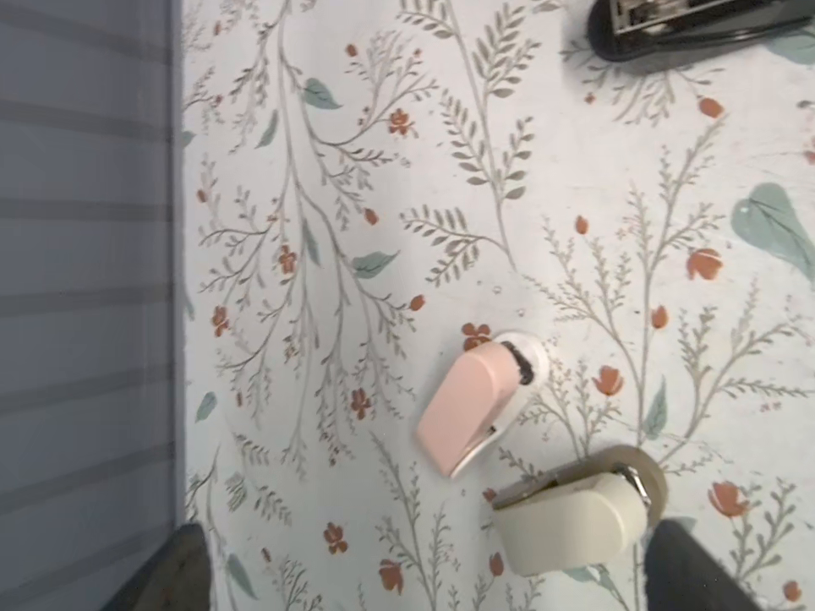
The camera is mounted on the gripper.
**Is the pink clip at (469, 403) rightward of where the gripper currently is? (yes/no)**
Yes.

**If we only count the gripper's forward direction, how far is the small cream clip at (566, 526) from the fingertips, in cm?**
7.0 cm.

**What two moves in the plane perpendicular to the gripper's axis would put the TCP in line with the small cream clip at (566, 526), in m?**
Right 0.050 m, down 0.084 m.

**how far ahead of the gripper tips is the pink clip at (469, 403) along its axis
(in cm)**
10.5 cm.

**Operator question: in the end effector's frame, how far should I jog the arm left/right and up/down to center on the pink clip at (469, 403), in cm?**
Right 1.9 cm, down 6.6 cm.

